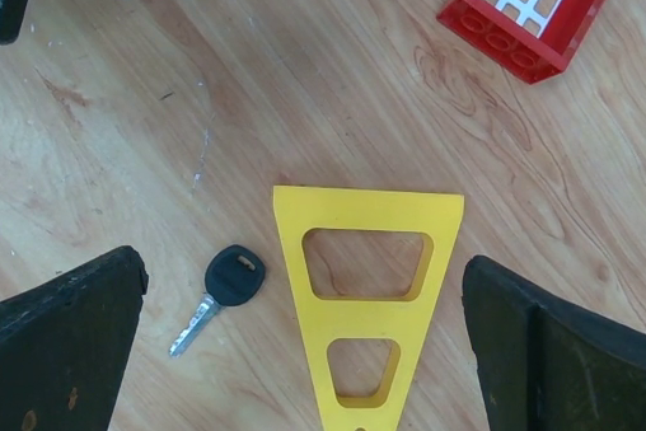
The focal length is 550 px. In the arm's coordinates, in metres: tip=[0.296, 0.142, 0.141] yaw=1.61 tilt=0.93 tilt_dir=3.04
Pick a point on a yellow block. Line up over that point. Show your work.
Yellow block: pixel (310, 206)
Spot straight below the gripper: (266, 242)
Error right in the picture: about 0.020 m
Error up in the picture: about 0.017 m
Picture right, in the arm's axes = (cos(yaw), sin(yaw)) = (cos(1.61), sin(1.61)) = (-0.039, 0.999)
Picture up, in the arm's axes = (-sin(yaw), cos(yaw)) = (-0.999, -0.039)
Move = error right * picture right + error up * picture up = 0.020 * (-0.039, 0.999) + 0.017 * (-0.999, -0.039) = (-0.018, 0.019) m
New position = tip + move = (0.296, 0.142) + (-0.018, 0.019) = (0.278, 0.161) m
Length of the move = sqrt((-0.018)^2 + 0.019^2) = 0.026 m
Already lined up (within 0.02 m)? 0.026 >= 0.02, so no
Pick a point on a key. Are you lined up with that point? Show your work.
Key: pixel (235, 268)
Spot straight below the gripper: (266, 242)
Error right in the picture: about -0.015 m
Error up in the picture: about -0.012 m
Picture right, in the arm's axes = (cos(yaw), sin(yaw)) = (cos(1.61), sin(1.61)) = (-0.039, 0.999)
Picture up, in the arm's axes = (-sin(yaw), cos(yaw)) = (-0.999, -0.039)
Move = error right * picture right + error up * picture up = -0.015 * (-0.039, 0.999) + (-0.012) * (-0.999, -0.039) = (0.013, -0.015) m
New position = tip + move = (0.296, 0.142) + (0.013, -0.015) = (0.309, 0.127) m
Length of the move = sqrt(0.013^2 + (-0.015)^2) = 0.01985 m
Lined up (within 0.02 m)? 0.01985 < 0.02, so yes
